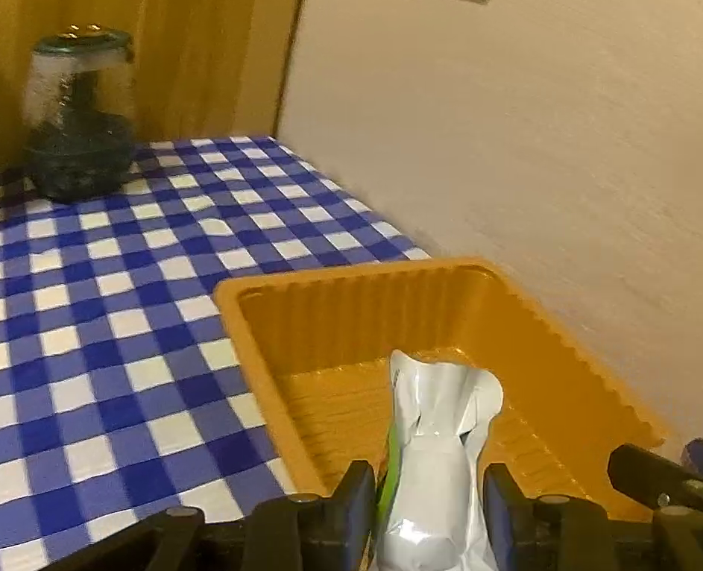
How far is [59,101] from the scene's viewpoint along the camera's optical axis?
0.46m

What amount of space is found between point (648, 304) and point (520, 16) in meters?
0.26

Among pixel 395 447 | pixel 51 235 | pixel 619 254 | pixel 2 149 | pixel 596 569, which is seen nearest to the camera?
pixel 596 569

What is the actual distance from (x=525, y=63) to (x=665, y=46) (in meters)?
0.13

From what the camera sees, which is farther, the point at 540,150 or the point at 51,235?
the point at 51,235

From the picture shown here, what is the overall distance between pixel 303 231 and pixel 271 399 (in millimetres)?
301

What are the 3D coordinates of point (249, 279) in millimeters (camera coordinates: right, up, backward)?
(-63, 4, -342)

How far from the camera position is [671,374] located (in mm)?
355

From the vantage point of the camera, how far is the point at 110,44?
0.46 m

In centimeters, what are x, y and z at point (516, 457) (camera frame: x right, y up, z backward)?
(10.6, -11.1, -33.8)

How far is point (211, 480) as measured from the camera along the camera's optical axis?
0.29 metres

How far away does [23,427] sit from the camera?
29.2cm

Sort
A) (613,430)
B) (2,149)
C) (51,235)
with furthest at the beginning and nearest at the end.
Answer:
1. (2,149)
2. (51,235)
3. (613,430)

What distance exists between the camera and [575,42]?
375 mm

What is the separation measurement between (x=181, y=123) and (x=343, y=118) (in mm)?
212

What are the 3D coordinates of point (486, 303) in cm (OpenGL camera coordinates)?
(10.0, -1.3, -40.7)

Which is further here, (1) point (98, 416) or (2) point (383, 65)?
(2) point (383, 65)

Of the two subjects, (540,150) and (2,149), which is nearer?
(540,150)

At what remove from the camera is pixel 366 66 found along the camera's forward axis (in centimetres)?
58.5

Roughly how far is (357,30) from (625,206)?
372mm

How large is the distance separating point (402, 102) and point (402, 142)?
4.2cm

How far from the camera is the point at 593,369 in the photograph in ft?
1.07

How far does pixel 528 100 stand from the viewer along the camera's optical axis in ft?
1.39
